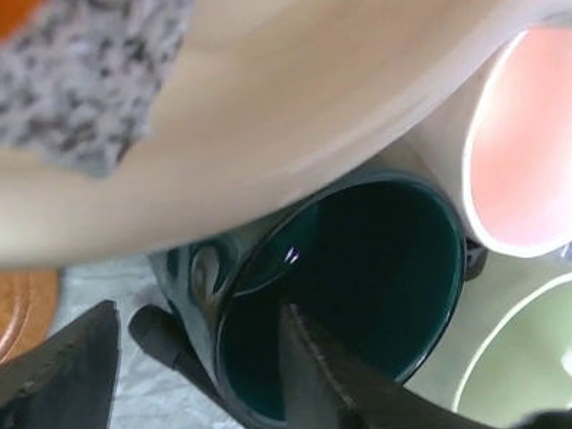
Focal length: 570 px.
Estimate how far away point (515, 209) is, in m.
0.202
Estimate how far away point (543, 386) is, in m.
0.247
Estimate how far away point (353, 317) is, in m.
0.216
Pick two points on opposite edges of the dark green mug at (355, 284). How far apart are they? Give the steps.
Real size ≈ 8.9 cm
Endpoints: (196, 352), (464, 239)
Apparent size = √((464 - 196)² + (352 - 239)²) = 291 px
